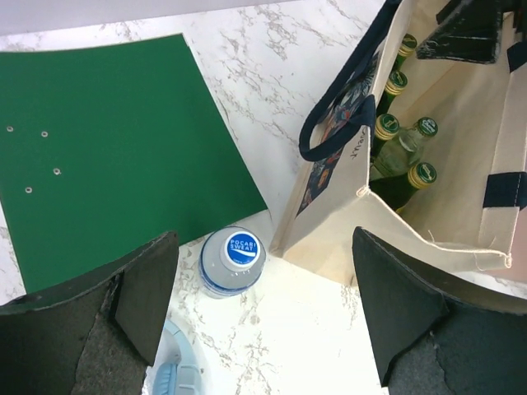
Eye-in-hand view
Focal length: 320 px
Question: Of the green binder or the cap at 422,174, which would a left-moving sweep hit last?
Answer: the green binder

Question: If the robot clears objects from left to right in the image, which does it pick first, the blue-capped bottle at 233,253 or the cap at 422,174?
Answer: the blue-capped bottle

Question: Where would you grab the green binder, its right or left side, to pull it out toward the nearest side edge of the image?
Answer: left

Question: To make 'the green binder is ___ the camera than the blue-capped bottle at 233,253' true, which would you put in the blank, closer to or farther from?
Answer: farther from

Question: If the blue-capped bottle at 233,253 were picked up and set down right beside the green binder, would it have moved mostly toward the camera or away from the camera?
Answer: away from the camera

